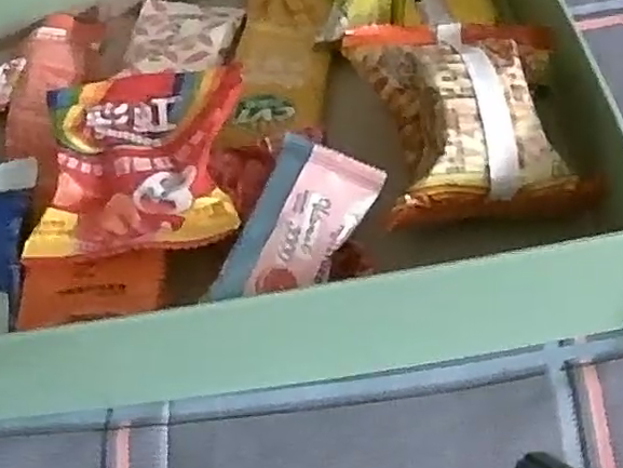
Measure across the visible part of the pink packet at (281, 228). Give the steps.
True size ≈ 3.3 cm
Opposite edges: (251, 213), (332, 254)
Apparent size = √((332 − 251)² + (254 − 213)²) = 91 px
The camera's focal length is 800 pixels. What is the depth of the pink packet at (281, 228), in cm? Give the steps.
Distance from the camera = focal length × true size / apparent size = 800 × 3.3 / 91 = 29.0 cm
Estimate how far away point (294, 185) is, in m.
0.277
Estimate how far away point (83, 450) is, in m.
0.285
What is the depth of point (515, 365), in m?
0.265
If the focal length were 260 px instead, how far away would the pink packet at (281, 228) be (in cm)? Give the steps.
Distance from the camera = focal length × true size / apparent size = 260 × 3.3 / 91 = 9.4 cm
